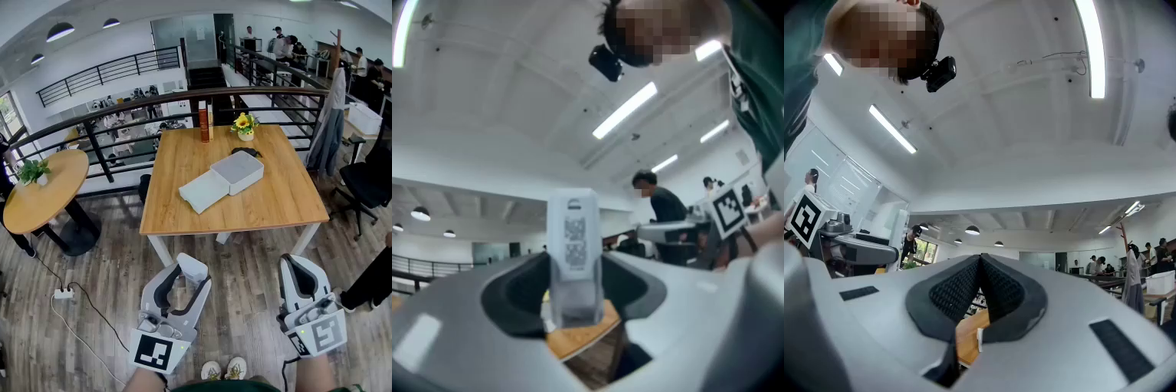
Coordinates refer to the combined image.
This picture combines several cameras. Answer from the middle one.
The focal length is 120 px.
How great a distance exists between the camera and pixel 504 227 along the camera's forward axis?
571.3 centimetres

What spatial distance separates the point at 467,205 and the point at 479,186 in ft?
14.363

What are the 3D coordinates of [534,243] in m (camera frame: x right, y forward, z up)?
(-3.473, 6.712, -3.160)

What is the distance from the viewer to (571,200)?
0.102 metres

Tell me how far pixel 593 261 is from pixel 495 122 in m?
2.995

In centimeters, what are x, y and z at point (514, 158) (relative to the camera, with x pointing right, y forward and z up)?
(-136.9, 187.4, 71.6)

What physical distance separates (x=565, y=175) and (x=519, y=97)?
194.3cm

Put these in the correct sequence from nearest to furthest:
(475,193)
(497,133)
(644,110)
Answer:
1. (475,193)
2. (497,133)
3. (644,110)

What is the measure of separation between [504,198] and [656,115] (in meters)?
3.623

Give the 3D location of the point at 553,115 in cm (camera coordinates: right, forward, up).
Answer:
(-70.0, 208.8, 172.6)

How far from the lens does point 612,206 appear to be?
3.706 m

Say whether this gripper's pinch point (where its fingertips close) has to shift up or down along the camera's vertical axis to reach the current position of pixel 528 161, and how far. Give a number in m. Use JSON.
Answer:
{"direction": "up", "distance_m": 0.750}

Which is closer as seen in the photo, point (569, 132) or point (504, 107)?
point (504, 107)

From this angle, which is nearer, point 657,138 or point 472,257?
point 657,138

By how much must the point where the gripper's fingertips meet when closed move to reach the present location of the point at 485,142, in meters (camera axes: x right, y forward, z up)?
(-1.833, 1.398, 1.058)

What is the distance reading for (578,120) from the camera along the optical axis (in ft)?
7.673

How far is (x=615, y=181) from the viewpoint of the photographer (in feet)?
15.062

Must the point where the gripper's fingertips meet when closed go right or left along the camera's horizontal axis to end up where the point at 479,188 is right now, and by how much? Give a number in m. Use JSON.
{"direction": "left", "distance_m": 1.511}

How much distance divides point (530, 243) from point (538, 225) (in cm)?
130.7

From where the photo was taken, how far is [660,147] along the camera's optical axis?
11.483 ft

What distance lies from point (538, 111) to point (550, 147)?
3.120 ft

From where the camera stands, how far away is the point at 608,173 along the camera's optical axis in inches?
168.01

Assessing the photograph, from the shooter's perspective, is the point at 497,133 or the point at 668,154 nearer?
the point at 497,133

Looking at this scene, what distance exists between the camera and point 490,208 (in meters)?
4.435

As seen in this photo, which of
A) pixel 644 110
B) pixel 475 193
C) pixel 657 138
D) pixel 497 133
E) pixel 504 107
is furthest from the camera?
pixel 657 138

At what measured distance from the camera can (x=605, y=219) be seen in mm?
6048

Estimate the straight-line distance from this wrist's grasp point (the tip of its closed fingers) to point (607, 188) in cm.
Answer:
399.9
